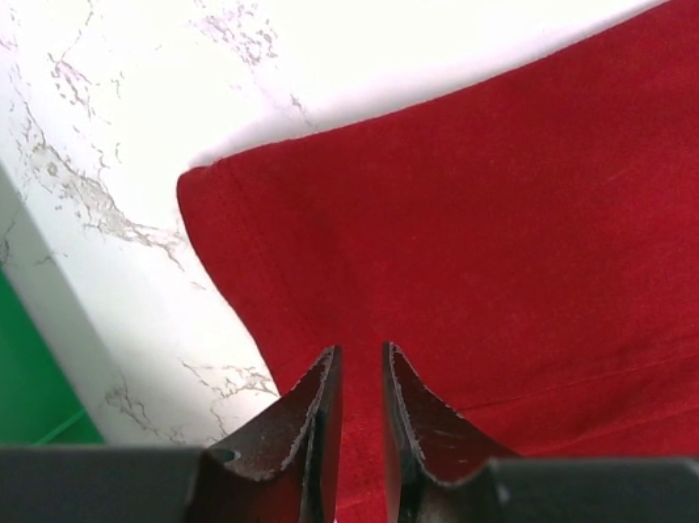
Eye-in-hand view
Moving the crimson cloth at (555,228) the greatest distance sideways to touch a side border, which border, left or right, would it touch? left
If this photo were rotated 360 degrees, which side would the green plastic crate at (4,389) be on, left or right? left
To fix the centring error on the crimson cloth at (555,228), should the camera be rotated left or right? right
